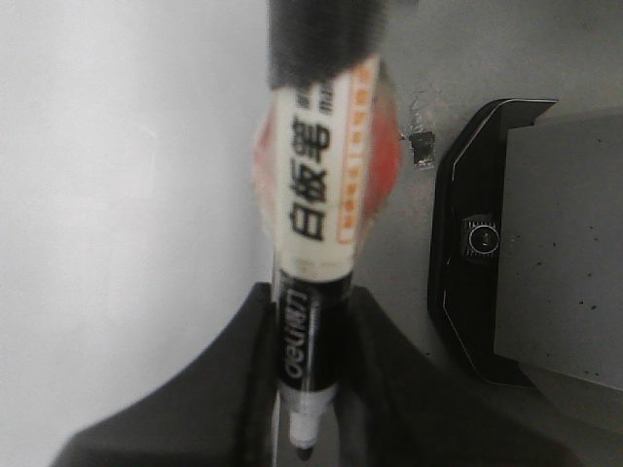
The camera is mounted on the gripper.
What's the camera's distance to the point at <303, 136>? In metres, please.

0.081 metres

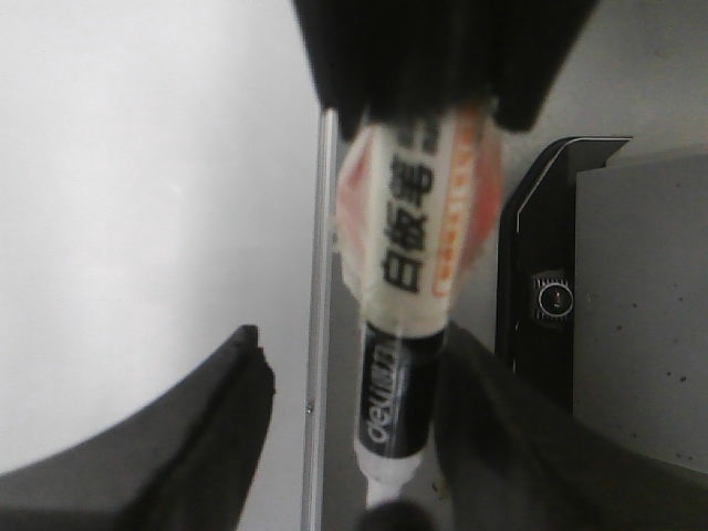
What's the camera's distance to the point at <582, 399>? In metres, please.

0.736 metres

